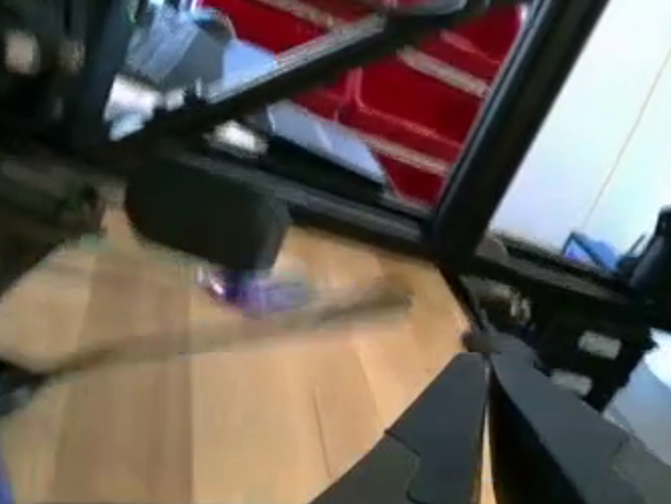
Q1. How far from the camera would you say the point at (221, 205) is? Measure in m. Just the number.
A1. 0.183

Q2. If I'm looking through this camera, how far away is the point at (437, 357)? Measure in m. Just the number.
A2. 0.381

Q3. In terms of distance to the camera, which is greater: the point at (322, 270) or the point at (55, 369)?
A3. point at (322, 270)

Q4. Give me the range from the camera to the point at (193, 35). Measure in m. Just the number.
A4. 1.109

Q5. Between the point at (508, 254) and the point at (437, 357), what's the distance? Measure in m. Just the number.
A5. 0.166

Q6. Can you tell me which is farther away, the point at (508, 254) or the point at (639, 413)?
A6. point at (639, 413)

